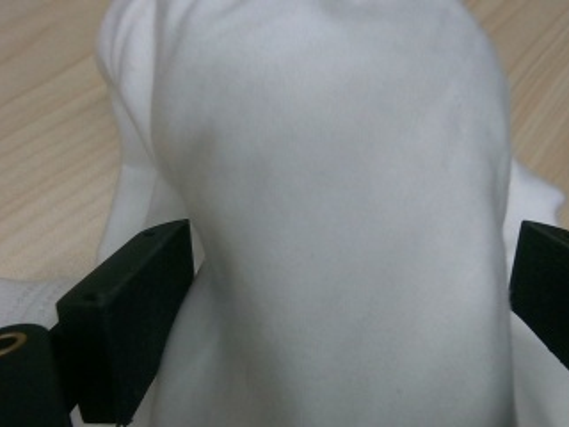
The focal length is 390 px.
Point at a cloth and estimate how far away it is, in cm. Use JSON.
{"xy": [333, 161], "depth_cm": 6.5}
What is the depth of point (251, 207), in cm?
6.5
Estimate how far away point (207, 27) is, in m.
0.075
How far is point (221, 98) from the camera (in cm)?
7.1
